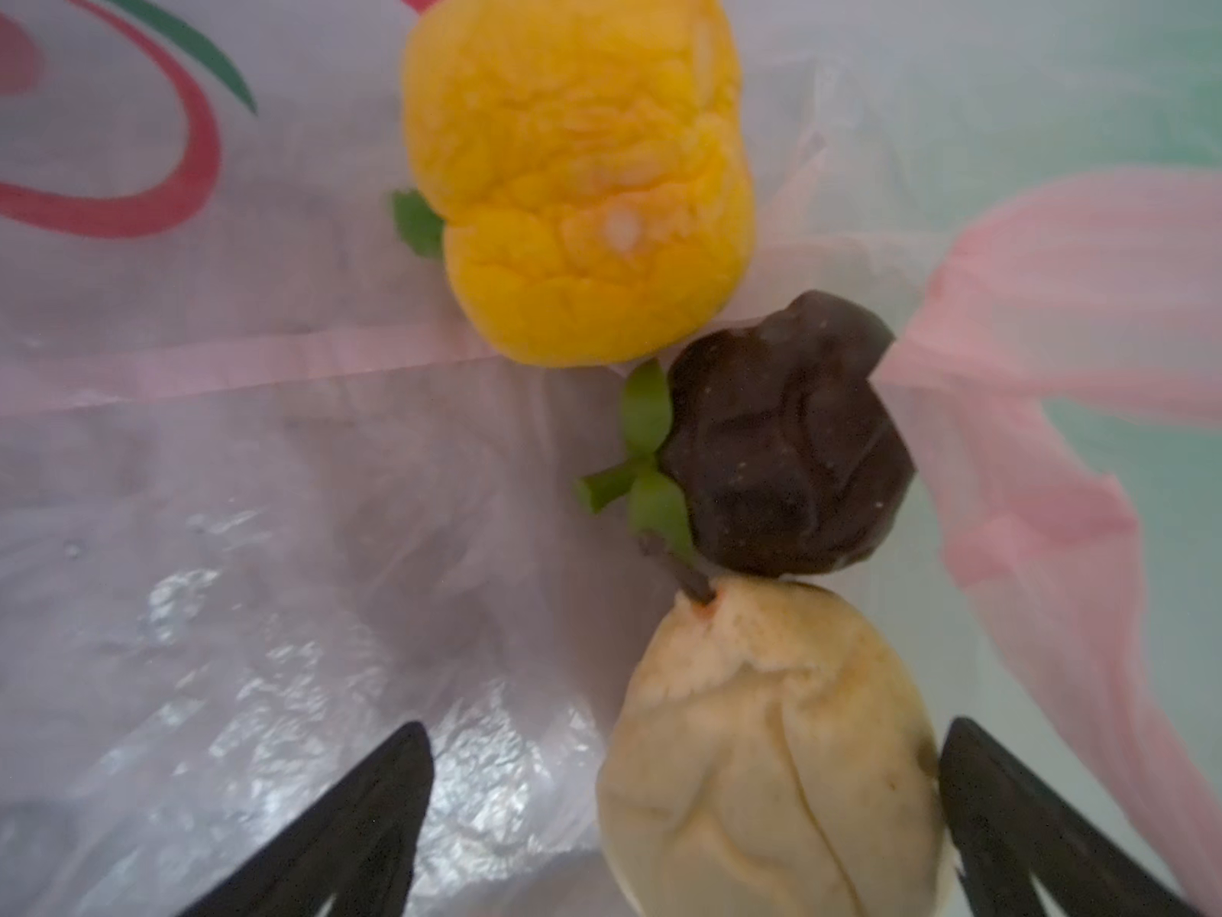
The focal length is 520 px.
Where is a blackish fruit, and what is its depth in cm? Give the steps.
Position in the image: (791, 436)
Edges: (761, 319), (804, 574)
Span in pixels = sqrt((804 - 761)**2 + (574 - 319)**2) = 259 px
Actual span ~ 4.8 cm
Depth = focal length * actual span / span in pixels = 520 * 4.8 / 259 = 9.6 cm
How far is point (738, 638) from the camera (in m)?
0.093
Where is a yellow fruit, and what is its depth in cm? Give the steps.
Position in the image: (577, 174)
Edges: (417, 185), (750, 178)
Span in pixels = sqrt((750 - 417)**2 + (185 - 178)**2) = 333 px
Actual span ~ 5.7 cm
Depth = focal length * actual span / span in pixels = 520 * 5.7 / 333 = 8.9 cm
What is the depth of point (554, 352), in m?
0.094
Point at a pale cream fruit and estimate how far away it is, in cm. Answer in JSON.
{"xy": [766, 755], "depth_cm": 8.4}
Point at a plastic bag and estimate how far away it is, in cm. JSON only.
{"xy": [203, 556], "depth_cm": 10.9}
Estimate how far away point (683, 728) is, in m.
0.088
